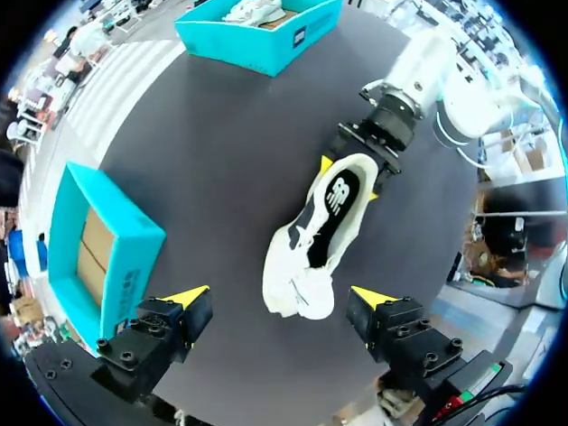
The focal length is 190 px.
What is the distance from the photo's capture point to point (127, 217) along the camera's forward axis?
26.0cm

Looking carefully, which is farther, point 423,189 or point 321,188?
point 423,189

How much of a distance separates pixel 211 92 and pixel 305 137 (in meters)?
0.244

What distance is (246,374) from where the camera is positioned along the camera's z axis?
1.065 ft

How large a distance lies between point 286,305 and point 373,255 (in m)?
0.198

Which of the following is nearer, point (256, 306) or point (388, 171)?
point (388, 171)

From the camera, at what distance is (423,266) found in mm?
350

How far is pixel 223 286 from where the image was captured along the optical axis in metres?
0.335

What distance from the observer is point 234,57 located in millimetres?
327

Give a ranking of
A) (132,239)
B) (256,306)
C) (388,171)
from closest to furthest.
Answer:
(132,239) < (388,171) < (256,306)

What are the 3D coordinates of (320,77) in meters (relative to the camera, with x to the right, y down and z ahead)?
(0.086, -0.321, 0.363)

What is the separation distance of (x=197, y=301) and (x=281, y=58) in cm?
45.2

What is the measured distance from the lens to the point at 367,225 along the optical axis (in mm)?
350

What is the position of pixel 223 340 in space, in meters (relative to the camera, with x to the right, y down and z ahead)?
(-0.129, 0.273, 0.328)

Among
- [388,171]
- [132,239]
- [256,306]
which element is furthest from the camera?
[256,306]

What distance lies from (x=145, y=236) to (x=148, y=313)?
274 millimetres

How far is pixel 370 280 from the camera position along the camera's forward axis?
0.345 metres

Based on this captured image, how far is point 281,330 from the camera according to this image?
334 millimetres

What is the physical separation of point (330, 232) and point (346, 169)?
11.2 centimetres

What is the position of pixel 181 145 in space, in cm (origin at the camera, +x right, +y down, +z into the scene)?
(-21.7, -14.4, 34.6)

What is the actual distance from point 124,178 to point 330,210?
472mm

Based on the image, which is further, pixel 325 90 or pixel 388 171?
pixel 325 90

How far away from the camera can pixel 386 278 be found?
34.6 cm
